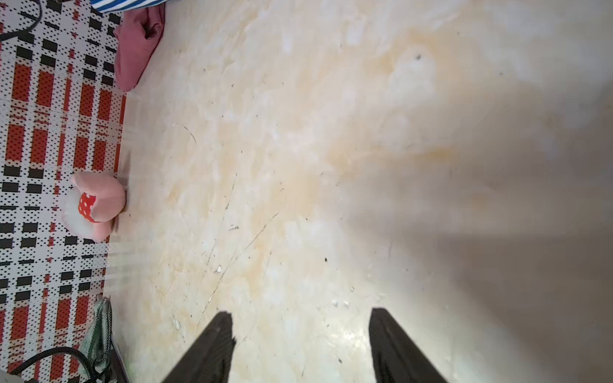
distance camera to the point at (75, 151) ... 22 inches
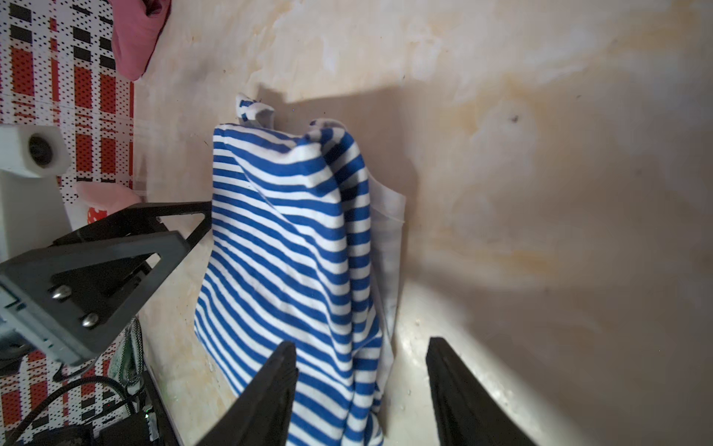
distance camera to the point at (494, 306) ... 4 inches
